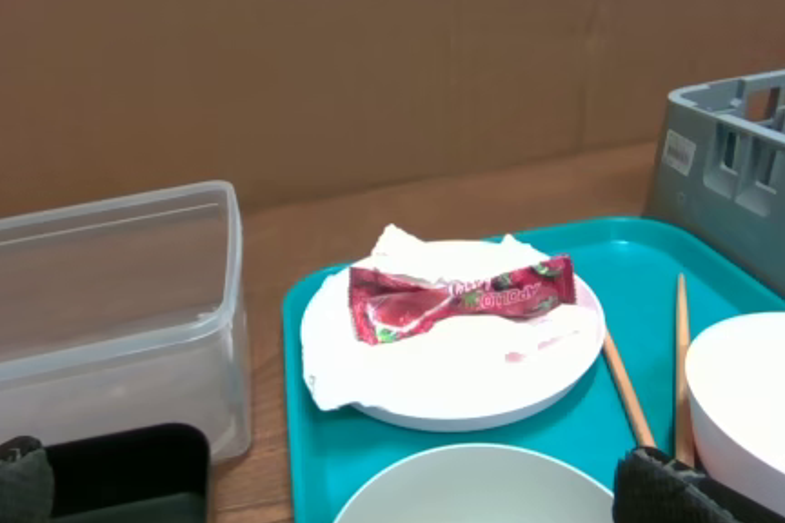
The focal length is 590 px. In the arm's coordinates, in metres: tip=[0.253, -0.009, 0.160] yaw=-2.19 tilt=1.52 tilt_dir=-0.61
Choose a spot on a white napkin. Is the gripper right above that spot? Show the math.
White napkin: pixel (466, 369)
Spot straight below the gripper: below the picture
Offset right in the picture ≈ 0.057 m
Offset up in the picture ≈ 0.205 m
Picture right, in the arm's axes = (cos(yaw), sin(yaw)) = (cos(-2.19), sin(-2.19)) = (-0.580, -0.814)
Picture up, in the arm's axes = (-sin(yaw), cos(yaw)) = (0.814, -0.580)
Move = offset right * picture right + offset up * picture up = 0.057 * (-0.580, -0.814) + 0.205 * (0.814, -0.580) = (0.134, -0.165) m
Goal = tip + move = (0.253, -0.009) + (0.134, -0.165) = (0.387, -0.174) m
Distance to move = sqrt(0.134^2 + (-0.165)^2) = 0.213 m
Lined up (within 0.02 m)? 0.213 >= 0.02, so no
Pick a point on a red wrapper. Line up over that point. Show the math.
Red wrapper: pixel (400, 304)
Spot straight below the gripper: below the picture
Offset right in the picture ≈ 0.024 m
Offset up in the picture ≈ 0.239 m
Picture right, in the arm's axes = (cos(yaw), sin(yaw)) = (cos(-2.19), sin(-2.19)) = (-0.580, -0.814)
Picture up, in the arm's axes = (-sin(yaw), cos(yaw)) = (0.814, -0.580)
Move = offset right * picture right + offset up * picture up = 0.024 * (-0.580, -0.814) + 0.239 * (0.814, -0.580) = (0.181, -0.158) m
Goal = tip + move = (0.253, -0.009) + (0.181, -0.158) = (0.434, -0.167) m
Distance to move = sqrt(0.181^2 + (-0.158)^2) = 0.240 m
Lined up before the move (within 0.02 m)? 0.240 >= 0.02, so no
